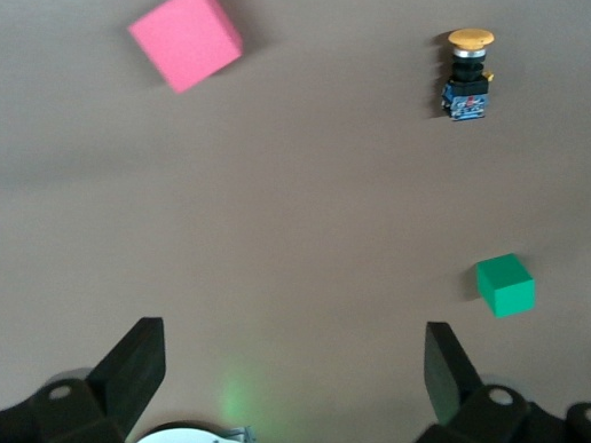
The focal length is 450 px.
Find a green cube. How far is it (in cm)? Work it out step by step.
Location: (504, 284)
Edges: (498, 256), (513, 314)
Span in the image = √((513 − 498)² + (314 − 256)²) = 60 px
Actual span ≈ 7.0 cm
Distance from the camera = focal length × actual span ÷ span in the image = 450 × 7.0 ÷ 60 = 52.5 cm
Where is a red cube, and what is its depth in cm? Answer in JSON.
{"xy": [184, 34], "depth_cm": 32.8}
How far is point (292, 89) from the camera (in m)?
0.42
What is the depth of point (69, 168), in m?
0.43
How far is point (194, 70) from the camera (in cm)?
34.2
